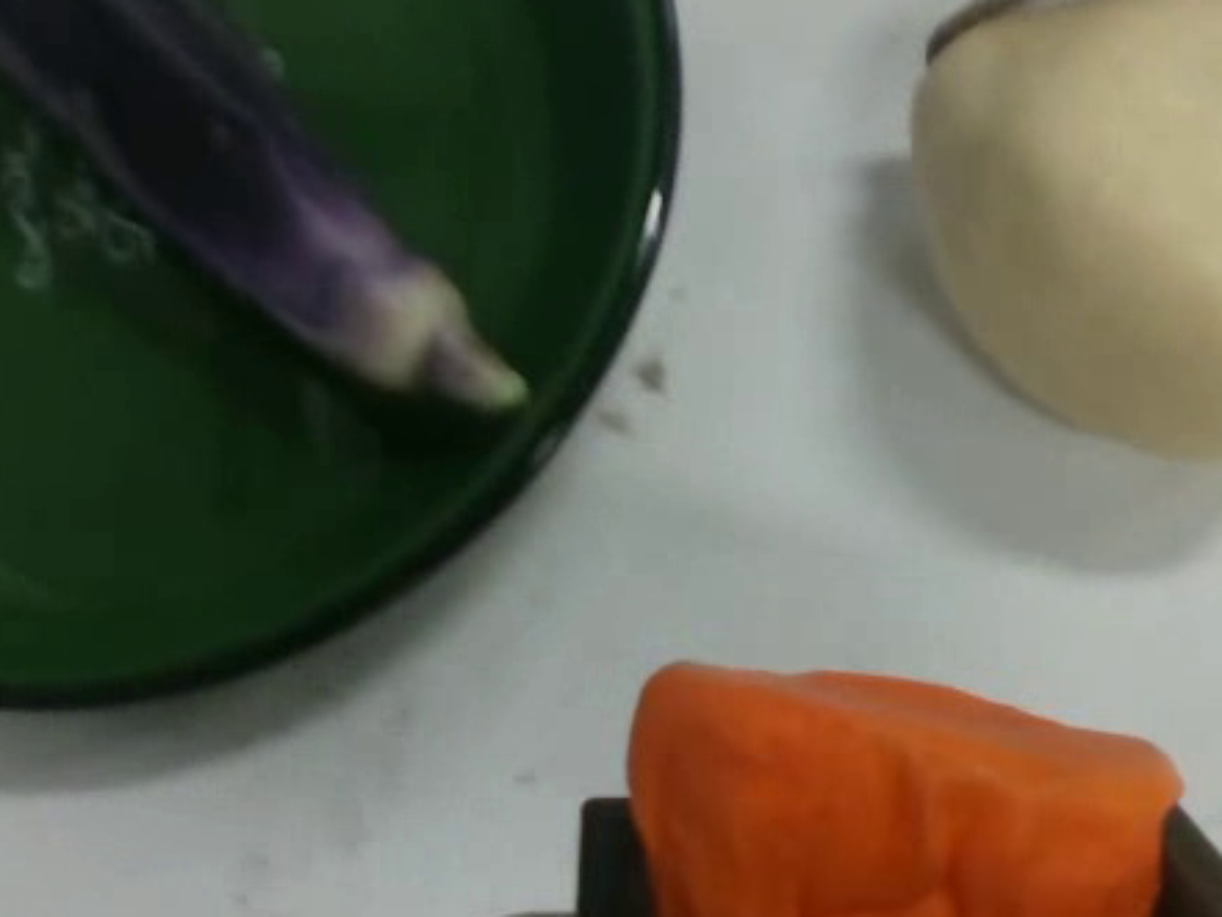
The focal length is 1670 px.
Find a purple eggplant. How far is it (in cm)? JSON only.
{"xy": [228, 148], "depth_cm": 30.7}
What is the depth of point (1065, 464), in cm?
31.4
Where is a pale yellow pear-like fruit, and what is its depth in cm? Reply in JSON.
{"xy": [1181, 200], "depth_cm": 26.1}
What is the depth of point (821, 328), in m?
0.33
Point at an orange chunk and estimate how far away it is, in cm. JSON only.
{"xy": [904, 896], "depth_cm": 15.9}
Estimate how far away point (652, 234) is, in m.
0.30
